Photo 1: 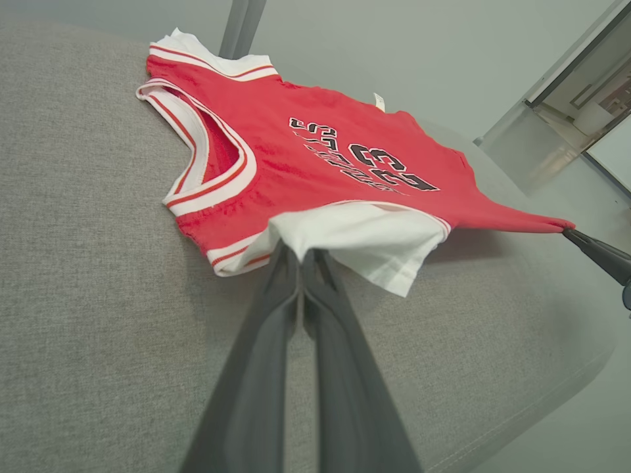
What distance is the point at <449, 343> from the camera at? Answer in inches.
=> approximately 11.6 in
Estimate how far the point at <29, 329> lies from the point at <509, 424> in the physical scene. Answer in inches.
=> approximately 14.6 in
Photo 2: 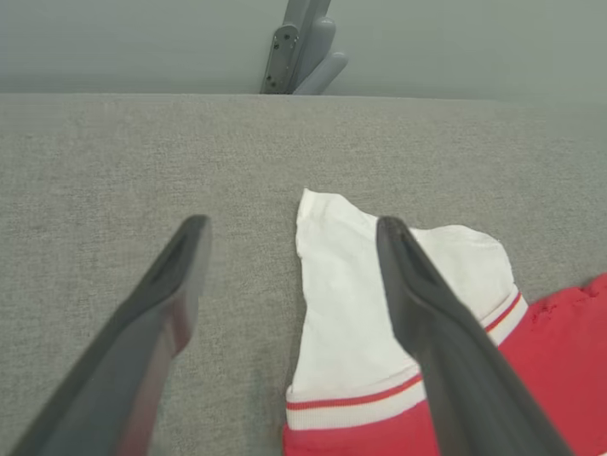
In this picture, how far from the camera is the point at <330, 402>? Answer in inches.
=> approximately 8.0 in
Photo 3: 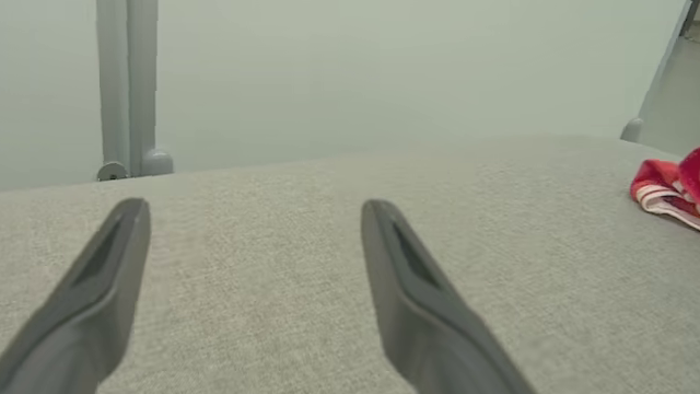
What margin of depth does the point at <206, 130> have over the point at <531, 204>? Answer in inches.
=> approximately 11.6 in
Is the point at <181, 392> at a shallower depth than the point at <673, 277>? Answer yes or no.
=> yes
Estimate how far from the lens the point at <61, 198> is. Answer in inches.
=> approximately 11.7 in
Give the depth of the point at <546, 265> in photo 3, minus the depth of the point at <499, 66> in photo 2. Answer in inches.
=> -18.3 in
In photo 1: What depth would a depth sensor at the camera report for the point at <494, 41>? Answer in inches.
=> approximately 36.5 in
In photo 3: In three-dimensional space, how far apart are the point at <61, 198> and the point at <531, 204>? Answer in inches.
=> approximately 12.1 in
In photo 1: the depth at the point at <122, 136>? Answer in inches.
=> approximately 9.4 in
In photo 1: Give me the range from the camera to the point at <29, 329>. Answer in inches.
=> approximately 5.8 in
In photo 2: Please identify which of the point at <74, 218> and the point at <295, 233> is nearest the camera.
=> the point at <74, 218>
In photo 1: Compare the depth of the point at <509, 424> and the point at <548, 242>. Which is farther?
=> the point at <548, 242>
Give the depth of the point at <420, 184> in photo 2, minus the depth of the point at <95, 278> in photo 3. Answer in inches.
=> 9.3 in
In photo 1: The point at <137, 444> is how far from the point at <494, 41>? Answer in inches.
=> approximately 46.8 in
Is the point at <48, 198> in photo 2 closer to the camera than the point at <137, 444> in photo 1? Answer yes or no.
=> no
